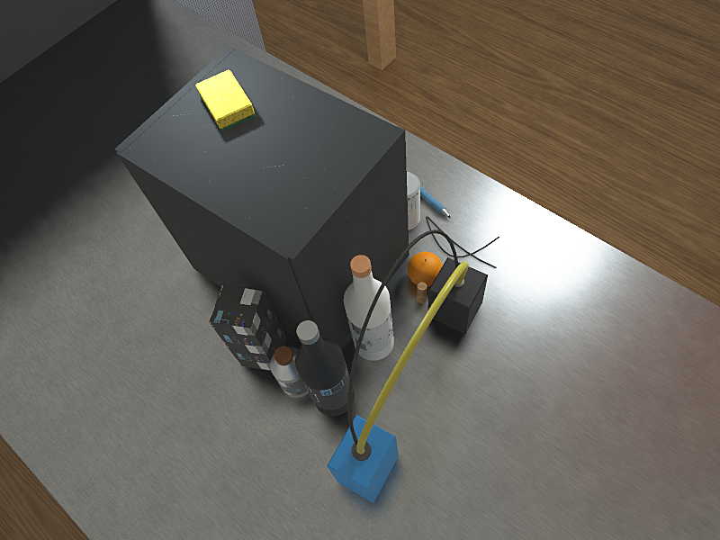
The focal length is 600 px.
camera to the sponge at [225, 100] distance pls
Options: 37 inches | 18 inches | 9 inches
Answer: 37 inches
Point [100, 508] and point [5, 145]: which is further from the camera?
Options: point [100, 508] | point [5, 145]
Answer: point [5, 145]
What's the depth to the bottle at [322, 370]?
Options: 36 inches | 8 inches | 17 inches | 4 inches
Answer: 36 inches
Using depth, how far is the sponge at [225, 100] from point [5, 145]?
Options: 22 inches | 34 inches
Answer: 34 inches
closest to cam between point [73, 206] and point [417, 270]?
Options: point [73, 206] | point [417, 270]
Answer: point [417, 270]
